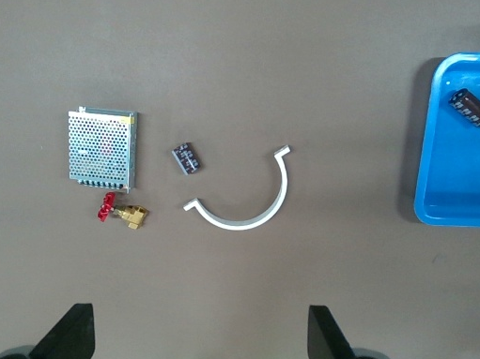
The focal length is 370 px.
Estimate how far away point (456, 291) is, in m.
0.643
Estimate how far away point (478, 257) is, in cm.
62.5
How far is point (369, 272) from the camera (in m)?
0.643
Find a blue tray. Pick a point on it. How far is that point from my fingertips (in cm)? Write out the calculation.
Where the fingertips would meet: pixel (200, 325), depth ≈ 16.4 cm
Blue tray: pixel (470, 169), depth ≈ 58.6 cm
Ahead = object depth − fingertip depth = 58.6 − 16.4 = 42.2 cm
Right of the fingertips ≈ 41.0 cm
Down from the fingertips ≈ -9.2 cm
Straight-line distance = √(ahead² + right² + down²) = √(42.2² + 41.0² + (-9.2)²) = 59.6 cm
